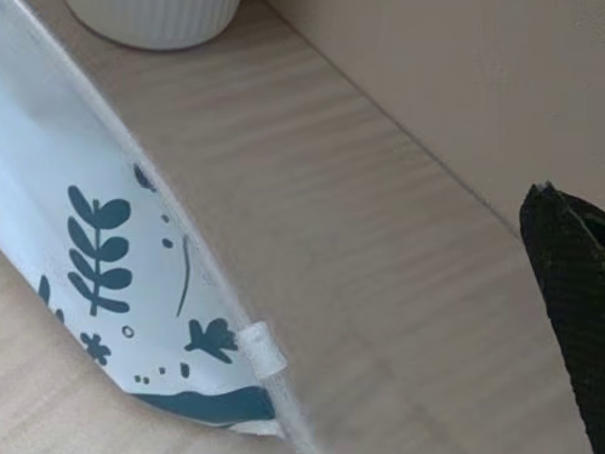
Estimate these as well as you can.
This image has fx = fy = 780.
(1) For this image, determine the depth of the spot at x=186, y=62.
A. 0.255 metres B. 0.365 metres
Solution: B
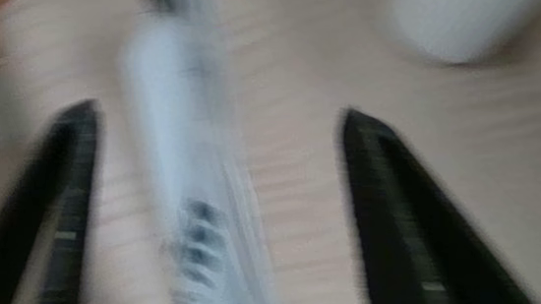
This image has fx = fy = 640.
(2) For this image, determine the depth of the spot at x=482, y=152.
A. 1.297 metres B. 2.204 metres C. 0.763 metres D. 0.449 metres
Solution: D
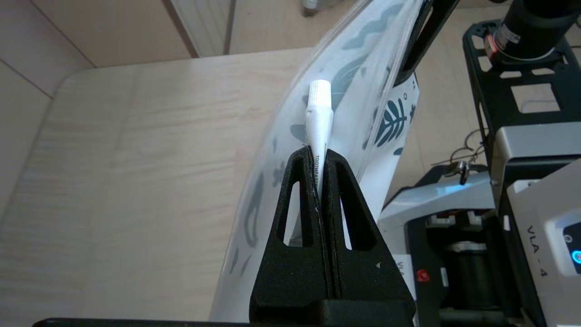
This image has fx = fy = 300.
(3) For this image, determine the depth of the spot at x=448, y=288.
A. 1.099 metres B. 0.693 metres
Solution: B
